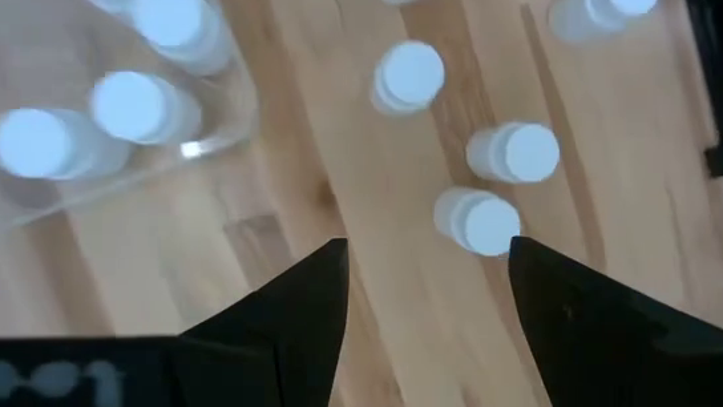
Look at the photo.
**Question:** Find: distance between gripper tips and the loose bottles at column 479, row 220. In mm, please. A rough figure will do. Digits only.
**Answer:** 153

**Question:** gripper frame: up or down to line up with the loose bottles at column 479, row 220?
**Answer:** down

